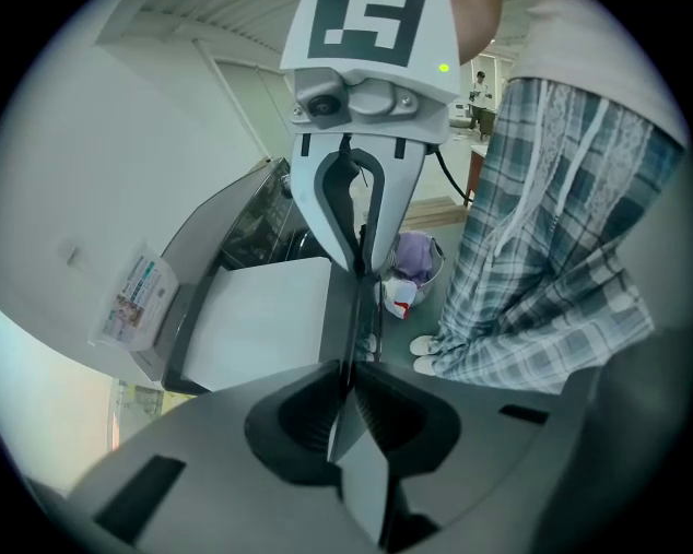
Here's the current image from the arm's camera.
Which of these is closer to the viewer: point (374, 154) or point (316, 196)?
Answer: point (374, 154)
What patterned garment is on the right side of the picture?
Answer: Plaid trousers
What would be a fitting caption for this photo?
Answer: A fisheye view past gripper jaws shows a person standing in a bright indoor space beside a dark machine with a pale flat top.
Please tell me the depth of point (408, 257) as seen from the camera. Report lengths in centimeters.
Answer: 83
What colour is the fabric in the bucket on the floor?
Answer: The fabric is mostly purple.
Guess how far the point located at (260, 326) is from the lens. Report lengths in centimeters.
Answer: 17
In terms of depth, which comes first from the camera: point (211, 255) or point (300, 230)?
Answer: point (211, 255)
